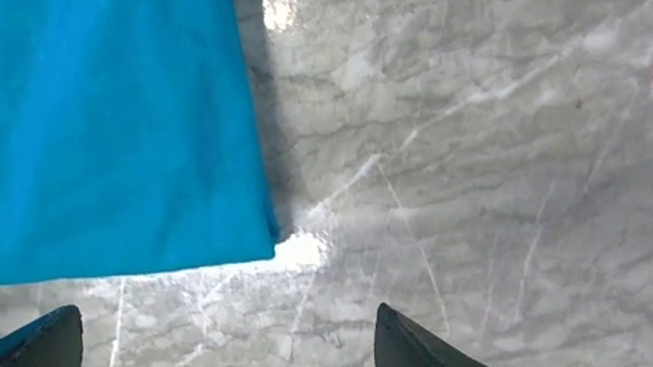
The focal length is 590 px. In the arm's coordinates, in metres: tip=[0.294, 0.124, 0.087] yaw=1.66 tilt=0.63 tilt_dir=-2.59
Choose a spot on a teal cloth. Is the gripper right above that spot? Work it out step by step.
Teal cloth: at (6, 73)
Where the gripper would land: (298, 238)
Error right in the image ~ -0.109 m
Error up in the image ~ 0.059 m
Image right, in the arm's axes = (cos(yaw), sin(yaw)) = (cos(1.66), sin(1.66)) = (-0.089, 0.996)
Image up, in the arm's axes = (-sin(yaw), cos(yaw)) = (-0.996, -0.089)
Move = error right * image right + error up * image up = -0.109 * (-0.089, 0.996) + 0.059 * (-0.996, -0.089) = (-0.049, -0.114) m
Target = tip + move = (0.294, 0.124) + (-0.049, -0.114) = (0.245, 0.010) m
Length of the move = sqrt((-0.049)**2 + (-0.114)**2) = 0.124 m
Lined up (within 0.02 m)? 0.124 >= 0.02, so no
